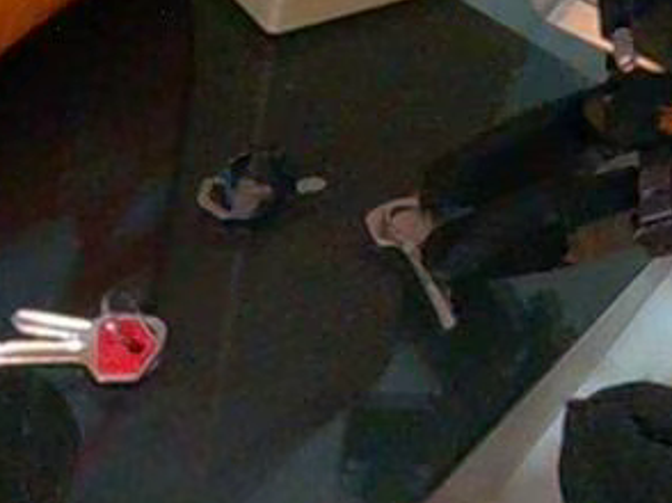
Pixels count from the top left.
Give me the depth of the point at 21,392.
3.5 inches
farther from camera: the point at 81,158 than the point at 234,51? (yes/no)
no
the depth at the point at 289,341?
11.9 inches
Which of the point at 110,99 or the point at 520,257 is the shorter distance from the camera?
the point at 520,257
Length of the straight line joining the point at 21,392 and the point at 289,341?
8.4 inches
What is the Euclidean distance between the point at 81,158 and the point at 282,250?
3.2 inches
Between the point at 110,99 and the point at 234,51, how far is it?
2.3 inches
